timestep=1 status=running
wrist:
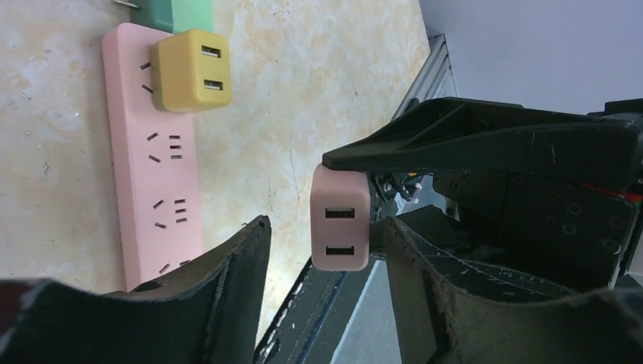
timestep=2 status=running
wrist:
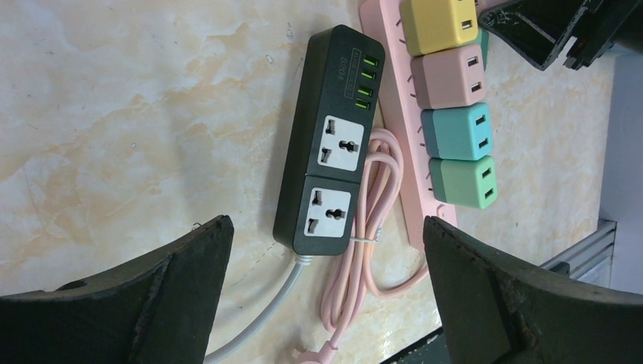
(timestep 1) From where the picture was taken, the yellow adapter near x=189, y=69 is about 17.3 centimetres away.
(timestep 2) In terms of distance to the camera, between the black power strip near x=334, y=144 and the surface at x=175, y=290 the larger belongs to the black power strip near x=334, y=144.
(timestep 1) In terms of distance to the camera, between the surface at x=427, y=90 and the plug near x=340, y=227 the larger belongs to the surface at x=427, y=90.
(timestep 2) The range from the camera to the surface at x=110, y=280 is 7.7 centimetres.
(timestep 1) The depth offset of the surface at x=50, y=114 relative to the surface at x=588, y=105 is -47.3 centimetres.
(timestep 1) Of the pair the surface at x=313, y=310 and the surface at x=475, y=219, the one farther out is the surface at x=313, y=310.
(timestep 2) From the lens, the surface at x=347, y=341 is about 30.2 centimetres away.
